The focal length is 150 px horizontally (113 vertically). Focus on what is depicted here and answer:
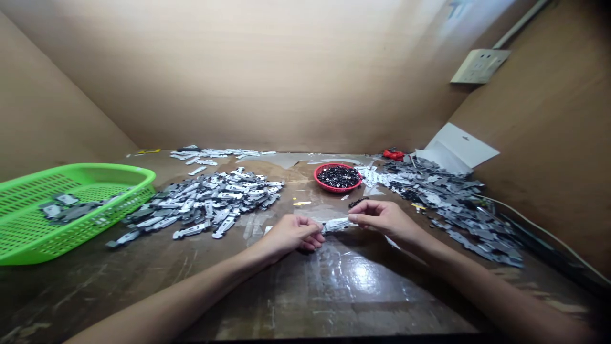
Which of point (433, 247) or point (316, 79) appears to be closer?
point (433, 247)

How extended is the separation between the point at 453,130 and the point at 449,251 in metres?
0.549

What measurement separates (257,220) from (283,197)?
102mm

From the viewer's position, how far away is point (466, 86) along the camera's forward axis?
456 mm

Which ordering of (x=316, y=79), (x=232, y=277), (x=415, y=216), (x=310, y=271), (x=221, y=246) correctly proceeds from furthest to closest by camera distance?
1. (x=316, y=79)
2. (x=415, y=216)
3. (x=221, y=246)
4. (x=310, y=271)
5. (x=232, y=277)

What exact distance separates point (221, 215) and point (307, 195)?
21.7cm

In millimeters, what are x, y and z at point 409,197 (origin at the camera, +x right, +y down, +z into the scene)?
(290, 102, 433)

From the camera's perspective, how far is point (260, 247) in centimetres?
22.1

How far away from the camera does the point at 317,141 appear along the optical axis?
607 millimetres

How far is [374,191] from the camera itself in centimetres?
45.1

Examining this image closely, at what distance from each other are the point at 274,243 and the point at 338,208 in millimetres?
208

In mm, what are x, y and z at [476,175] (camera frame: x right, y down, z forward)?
(502, 16, 448)

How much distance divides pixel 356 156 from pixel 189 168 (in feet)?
2.066

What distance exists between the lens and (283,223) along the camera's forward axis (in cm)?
26.9

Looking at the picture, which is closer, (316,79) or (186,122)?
(316,79)

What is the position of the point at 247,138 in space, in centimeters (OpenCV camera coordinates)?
(-24.1, -16.9, 58.5)

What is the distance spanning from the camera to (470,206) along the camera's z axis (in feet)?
1.309

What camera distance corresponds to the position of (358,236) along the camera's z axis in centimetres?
32.7

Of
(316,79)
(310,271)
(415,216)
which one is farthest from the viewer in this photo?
(316,79)

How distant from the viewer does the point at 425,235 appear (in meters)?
0.228

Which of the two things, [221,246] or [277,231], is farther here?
[221,246]

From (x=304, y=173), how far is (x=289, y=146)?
0.190 m

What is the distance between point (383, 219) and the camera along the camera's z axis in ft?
0.821
